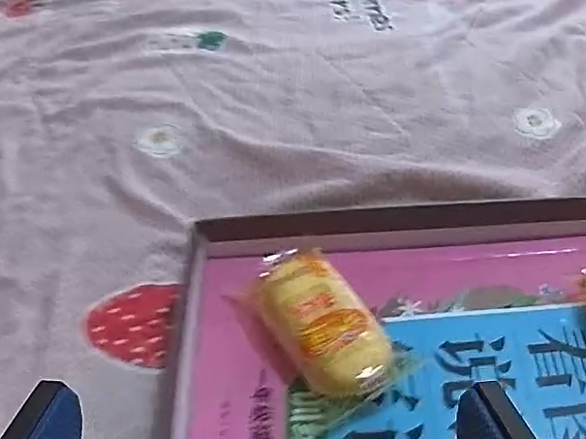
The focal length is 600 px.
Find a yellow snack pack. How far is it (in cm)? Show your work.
Position in the image: (329, 333)
Edges: (286, 352), (358, 298)
Span in the image = sqrt((358 - 286)^2 + (352 - 298)^2) = 90 px
Physical span ≈ 4.5 cm
Distance = focal length * physical span / span in the image = 600 * 4.5 / 90 = 30.0 cm
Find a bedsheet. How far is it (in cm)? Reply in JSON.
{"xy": [12, 189], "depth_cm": 41.3}
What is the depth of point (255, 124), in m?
0.430
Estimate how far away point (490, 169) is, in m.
0.383
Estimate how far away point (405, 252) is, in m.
0.347
